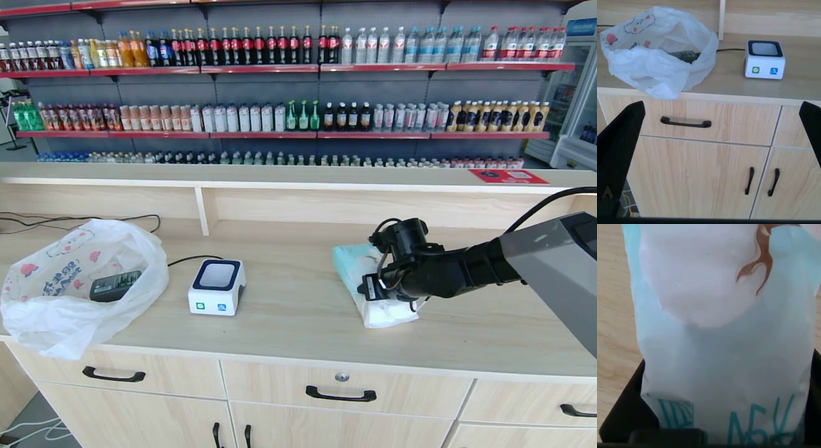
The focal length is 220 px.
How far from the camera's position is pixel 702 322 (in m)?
0.07

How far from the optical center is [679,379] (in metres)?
0.07

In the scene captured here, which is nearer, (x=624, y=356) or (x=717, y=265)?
(x=717, y=265)

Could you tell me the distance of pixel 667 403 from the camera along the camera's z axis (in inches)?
2.89

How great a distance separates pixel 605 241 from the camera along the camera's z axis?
15.3 cm

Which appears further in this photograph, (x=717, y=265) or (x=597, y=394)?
(x=597, y=394)

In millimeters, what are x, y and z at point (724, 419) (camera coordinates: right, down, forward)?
(5, 28, 72)

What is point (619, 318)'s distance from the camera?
0.489ft

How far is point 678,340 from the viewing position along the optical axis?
0.224 ft

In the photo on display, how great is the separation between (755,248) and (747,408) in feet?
0.16

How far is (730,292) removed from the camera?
0.204 ft

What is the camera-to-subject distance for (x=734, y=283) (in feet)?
0.20

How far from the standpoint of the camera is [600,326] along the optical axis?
5.91 inches

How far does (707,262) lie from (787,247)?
0.079 ft

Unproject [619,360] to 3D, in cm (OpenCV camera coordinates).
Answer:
(-6.0, 1.7, 14.7)

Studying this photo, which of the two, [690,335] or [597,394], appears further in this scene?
[597,394]

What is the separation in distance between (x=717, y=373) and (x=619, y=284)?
0.12 meters

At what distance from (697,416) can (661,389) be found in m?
0.01

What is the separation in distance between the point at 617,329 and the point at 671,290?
3.90 inches

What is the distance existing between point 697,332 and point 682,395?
21 mm

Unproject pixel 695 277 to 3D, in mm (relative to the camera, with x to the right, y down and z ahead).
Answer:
(-4, -17, 62)
